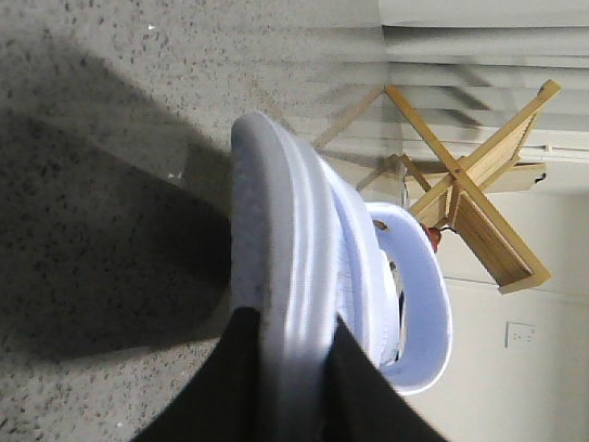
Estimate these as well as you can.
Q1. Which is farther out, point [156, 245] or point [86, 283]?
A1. My answer is point [156, 245].

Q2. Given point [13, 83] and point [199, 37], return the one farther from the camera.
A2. I think point [199, 37].

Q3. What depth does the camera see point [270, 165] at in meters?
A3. Approximately 0.114 meters.

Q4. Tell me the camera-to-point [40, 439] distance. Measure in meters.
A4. It's 0.173 meters away.

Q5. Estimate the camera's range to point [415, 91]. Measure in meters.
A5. I'd estimate 1.089 meters.

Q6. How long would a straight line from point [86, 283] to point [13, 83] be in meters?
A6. Estimated: 0.072 meters.

